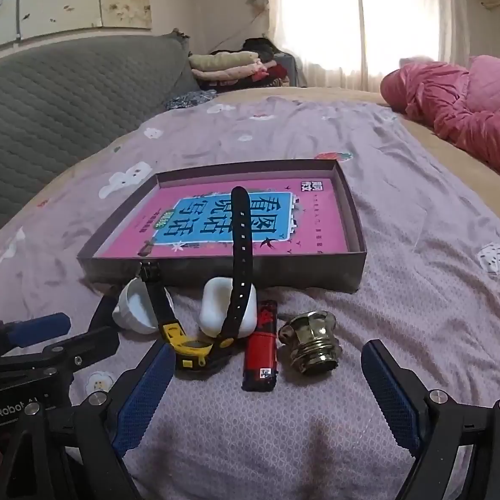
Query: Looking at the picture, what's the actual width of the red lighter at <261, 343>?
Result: around 2.1 centimeters
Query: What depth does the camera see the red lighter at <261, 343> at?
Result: around 18.9 centimeters
